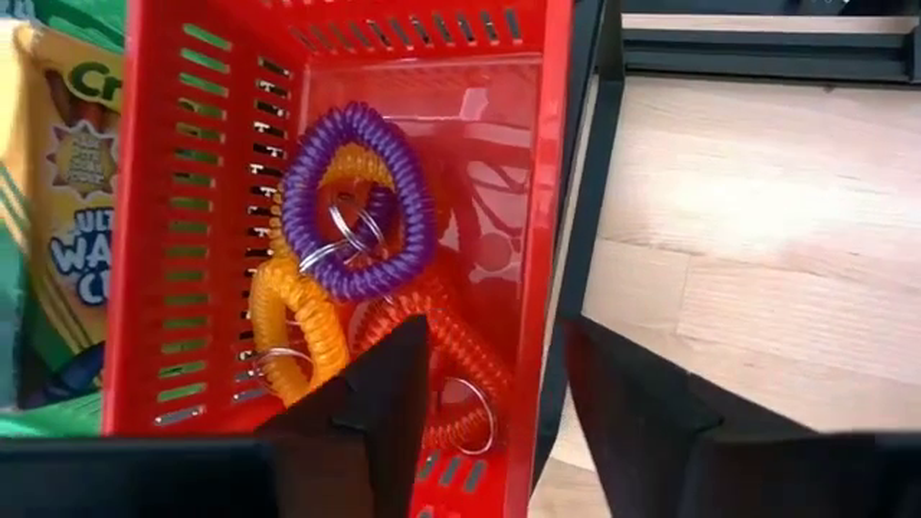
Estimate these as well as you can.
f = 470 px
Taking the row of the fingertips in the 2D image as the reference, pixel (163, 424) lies below it.
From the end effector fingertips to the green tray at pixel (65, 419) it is 22.4 cm.
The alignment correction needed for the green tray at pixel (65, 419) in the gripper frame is 19.1 cm left and 8.9 cm down.
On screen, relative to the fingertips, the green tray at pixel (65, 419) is lower.
